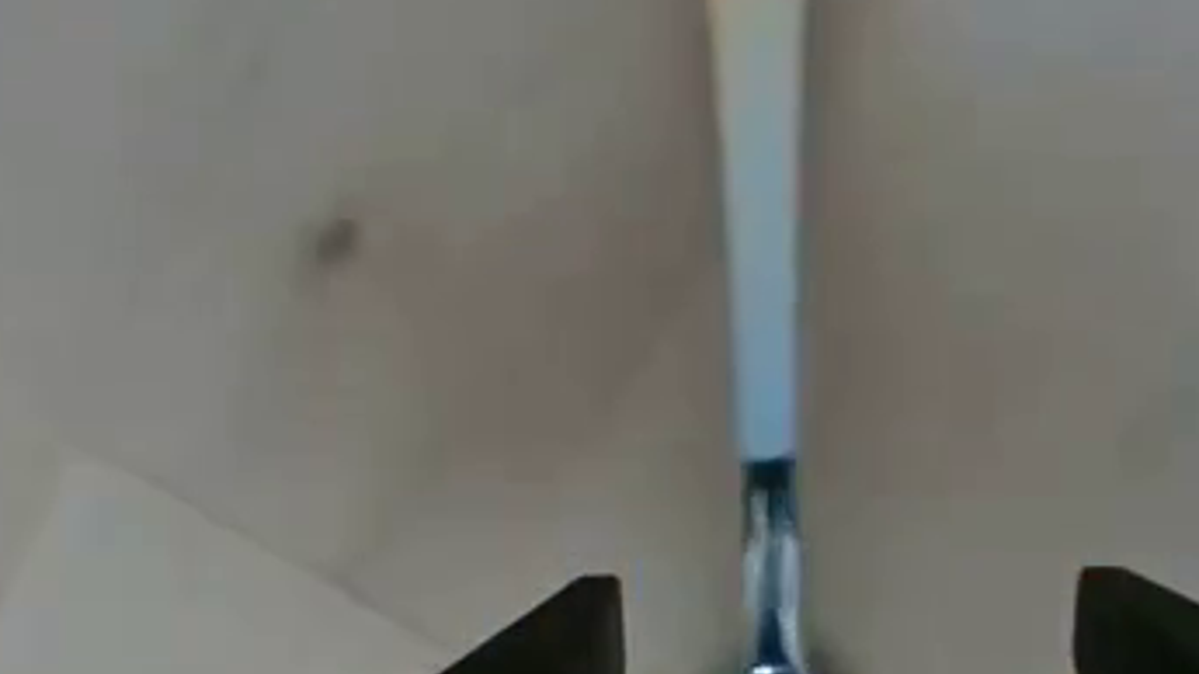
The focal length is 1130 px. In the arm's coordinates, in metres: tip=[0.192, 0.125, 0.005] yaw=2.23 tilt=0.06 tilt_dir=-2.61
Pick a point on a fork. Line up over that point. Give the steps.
Fork: at (769, 609)
Going straight down, the gripper lands at: (827, 552)
Gap right in the picture ~ -0.006 m
Gap up in the picture ~ -0.007 m
Picture right, in the arm's axes = (cos(yaw), sin(yaw)) = (cos(2.23), sin(2.23)) = (-0.612, 0.790)
Picture up, in the arm's axes = (-sin(yaw), cos(yaw)) = (-0.790, -0.612)
Move = gap right * picture right + gap up * picture up = -0.006 * (-0.612, 0.790) + (-0.007) * (-0.790, -0.612) = (0.009, 0.000) m
New position = tip + move = (0.192, 0.125) + (0.009, 0.000) = (0.201, 0.125) m
Distance to move = sqrt(0.009**2 + 0.000**2) = 0.009 m
Lined up before the move (within 0.02 m)? 0.009 < 0.02, so yes
